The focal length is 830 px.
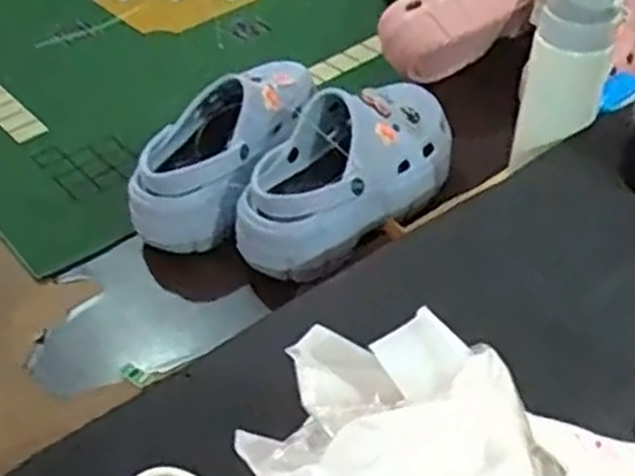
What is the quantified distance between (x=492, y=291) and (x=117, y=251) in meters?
0.383

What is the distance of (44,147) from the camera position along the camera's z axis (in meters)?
0.876

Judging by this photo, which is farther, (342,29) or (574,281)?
(342,29)

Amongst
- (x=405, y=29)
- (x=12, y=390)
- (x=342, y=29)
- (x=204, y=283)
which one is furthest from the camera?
(x=342, y=29)

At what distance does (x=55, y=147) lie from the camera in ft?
2.856

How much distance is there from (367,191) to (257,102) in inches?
5.82

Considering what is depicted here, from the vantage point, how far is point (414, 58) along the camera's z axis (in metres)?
0.904

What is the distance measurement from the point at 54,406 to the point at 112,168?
0.293m

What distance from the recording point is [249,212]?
0.706 metres

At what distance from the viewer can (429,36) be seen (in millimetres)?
891

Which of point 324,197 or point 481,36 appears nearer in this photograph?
point 324,197

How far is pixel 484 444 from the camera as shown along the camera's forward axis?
0.340 metres

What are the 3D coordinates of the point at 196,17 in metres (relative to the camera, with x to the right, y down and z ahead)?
(-0.171, -0.310, 1.158)

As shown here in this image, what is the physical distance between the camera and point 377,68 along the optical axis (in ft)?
3.384

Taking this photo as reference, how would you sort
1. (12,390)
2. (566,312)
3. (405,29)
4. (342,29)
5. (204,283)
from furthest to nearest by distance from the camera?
(342,29)
(405,29)
(204,283)
(12,390)
(566,312)

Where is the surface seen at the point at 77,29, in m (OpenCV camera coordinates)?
(-0.322, -0.280, 1.099)

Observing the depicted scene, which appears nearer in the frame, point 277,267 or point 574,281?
point 574,281

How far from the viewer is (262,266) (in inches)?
28.80

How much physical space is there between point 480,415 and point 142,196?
0.471 m

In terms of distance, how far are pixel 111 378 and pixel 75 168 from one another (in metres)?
0.280

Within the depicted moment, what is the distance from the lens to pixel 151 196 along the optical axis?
0.744 m

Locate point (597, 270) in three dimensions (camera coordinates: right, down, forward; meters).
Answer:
(0.189, 0.022, 0.563)

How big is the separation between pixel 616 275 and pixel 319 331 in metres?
0.248
